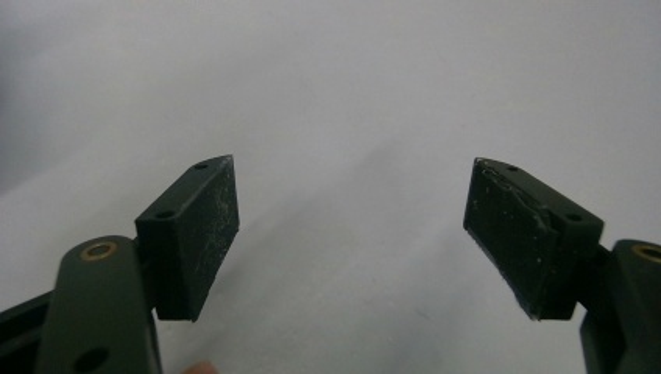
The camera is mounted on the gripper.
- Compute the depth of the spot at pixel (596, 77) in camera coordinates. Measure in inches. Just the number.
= 7.3
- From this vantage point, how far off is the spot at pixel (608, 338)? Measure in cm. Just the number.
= 6.5
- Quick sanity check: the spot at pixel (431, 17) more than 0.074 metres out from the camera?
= Yes.
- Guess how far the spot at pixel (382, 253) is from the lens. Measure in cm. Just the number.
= 13.1
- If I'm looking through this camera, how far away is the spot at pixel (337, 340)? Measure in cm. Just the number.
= 11.7
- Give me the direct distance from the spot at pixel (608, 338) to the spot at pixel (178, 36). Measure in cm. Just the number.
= 18.2
